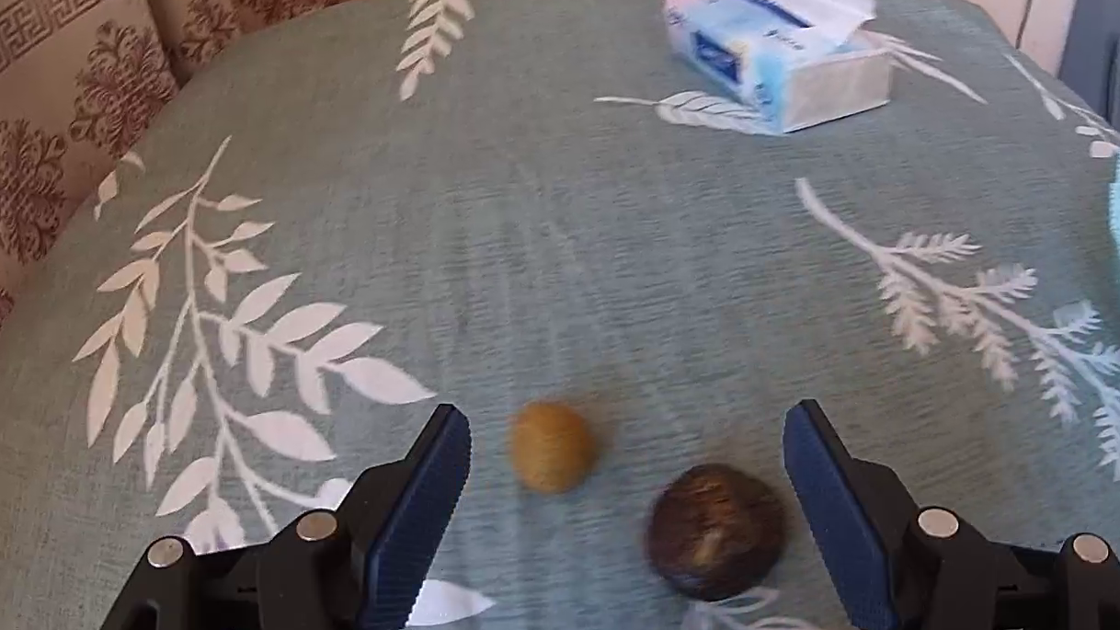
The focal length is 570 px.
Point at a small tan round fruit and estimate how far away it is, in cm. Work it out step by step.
Pixel: (553, 447)
Edges: (509, 447), (595, 447)
Span in pixels = 595 - 509 = 86 px
Physical span ≈ 2.6 cm
Depth = focal length · physical span / span in pixels = 570 · 2.6 / 86 = 17.2 cm
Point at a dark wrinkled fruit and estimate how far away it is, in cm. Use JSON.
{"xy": [716, 531], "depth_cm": 13.5}
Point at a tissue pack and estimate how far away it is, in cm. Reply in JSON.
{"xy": [762, 53], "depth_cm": 28.3}
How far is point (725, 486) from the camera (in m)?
0.147
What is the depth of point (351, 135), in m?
0.311
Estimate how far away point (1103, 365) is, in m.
0.185
